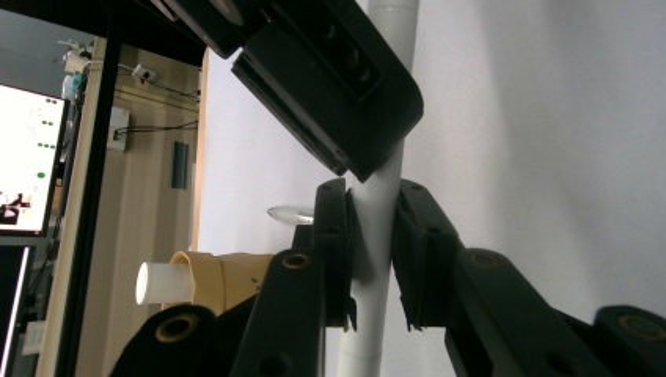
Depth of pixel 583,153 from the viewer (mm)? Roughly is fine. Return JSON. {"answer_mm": 121}
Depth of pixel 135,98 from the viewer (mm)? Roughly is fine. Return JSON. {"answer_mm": 1442}
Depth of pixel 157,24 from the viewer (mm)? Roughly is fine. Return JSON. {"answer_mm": 1258}
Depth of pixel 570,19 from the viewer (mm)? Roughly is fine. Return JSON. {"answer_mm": 130}
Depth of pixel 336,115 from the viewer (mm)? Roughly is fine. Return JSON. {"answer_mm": 73}
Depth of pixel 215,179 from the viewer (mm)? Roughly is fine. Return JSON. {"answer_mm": 411}
